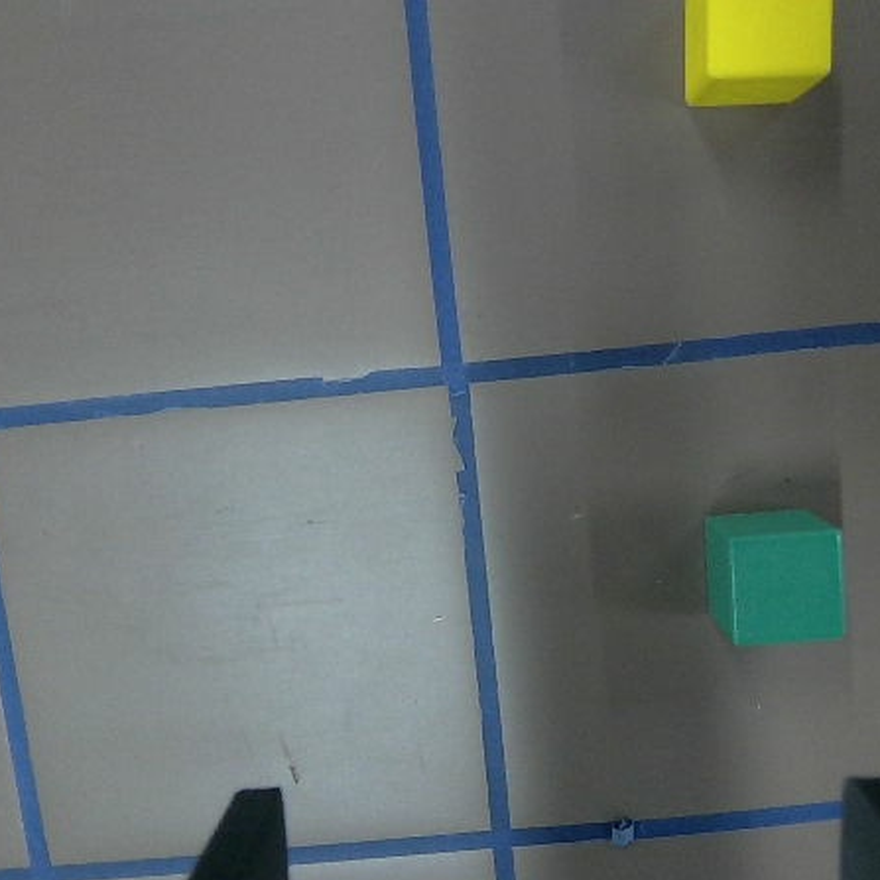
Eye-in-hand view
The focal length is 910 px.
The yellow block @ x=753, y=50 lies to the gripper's right.
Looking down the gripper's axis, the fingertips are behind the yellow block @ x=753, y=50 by 228mm.
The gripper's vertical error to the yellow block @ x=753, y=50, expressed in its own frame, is 203mm up.
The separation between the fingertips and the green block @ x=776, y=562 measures 261mm.
